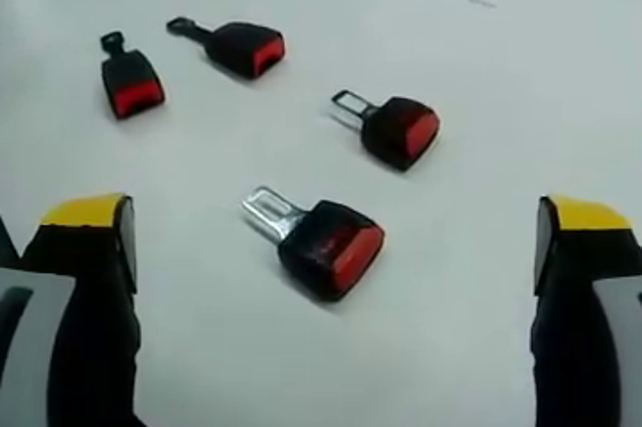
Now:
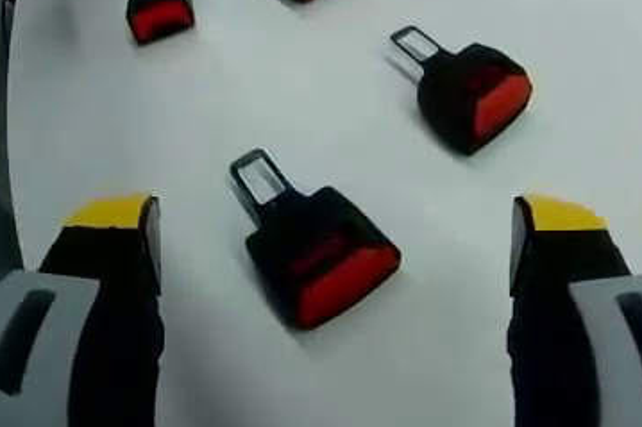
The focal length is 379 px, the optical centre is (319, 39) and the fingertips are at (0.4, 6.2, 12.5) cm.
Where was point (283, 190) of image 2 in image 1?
[290, 210]
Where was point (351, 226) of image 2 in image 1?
[350, 218]
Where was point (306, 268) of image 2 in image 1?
[328, 251]
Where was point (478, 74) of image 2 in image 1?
[404, 113]
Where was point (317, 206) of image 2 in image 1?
[320, 213]
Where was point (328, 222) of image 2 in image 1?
[332, 219]
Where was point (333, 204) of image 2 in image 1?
[331, 209]
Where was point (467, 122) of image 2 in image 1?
[402, 147]
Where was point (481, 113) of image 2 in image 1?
[410, 140]
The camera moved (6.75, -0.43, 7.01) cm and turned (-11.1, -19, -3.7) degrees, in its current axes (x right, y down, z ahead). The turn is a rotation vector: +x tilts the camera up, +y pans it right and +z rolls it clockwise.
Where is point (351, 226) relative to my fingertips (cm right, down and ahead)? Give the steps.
Same point in image 1: (350, 218)
Lens distortion: large, but it has little effect on this depth
Without the rotation = (350, 218) rotated by (11.1, 19, 3.7) degrees = (468, 150)
Parallax in x = 468 − 351 = 117 px
Pixels from centre = 468 − 319 = 149 px
Depth = (focal length × move right − pixels from centre × move ahead) / parallax = (379 × 6.75 − 149 × 7.01) / 117 = (2558.25 − 1044.49) / 117 = 1513.76 / 117 = 12.9 cm
Right of the camera ≈ 1.2 cm
Down from the camera ≈ 7.0 cm
Offset = (right, down, depth) − fingertips = (1.2, 7.0, 12.9) − (0.4, 6.2, 12.5) = (0.8, 0.8, 0.4) cm
Between the fingers? yes
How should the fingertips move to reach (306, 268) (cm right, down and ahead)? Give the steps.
Same point in image 1: (328, 251)
Lens distortion: large, but it has little effect on this depth
Without the rotation = (328, 251) rotated by (11.1, 19, 3.7) degrees = (442, 176)
Parallax in x = 442 − 306 = 136 px
Pixels from centre = 442 − 319 = 123 px
Depth = (focal length × move right − pixels from centre × move ahead) / parallax = (379 × 6.75 − 123 × 7.01) / 136 = (2558.25 − 862.23) / 136 = 1696.02 / 136 = 12.5 cm
Right of the camera ≈ -0.5 cm
Down from the camera ≈ 8.8 cm
Offset = (right, down, depth) − fingertips = (-0.5, 8.8, 12.5) − (0.4, 6.2, 12.5) = (-0.9, 2.6, 0.0) cm
Between the fingers? no
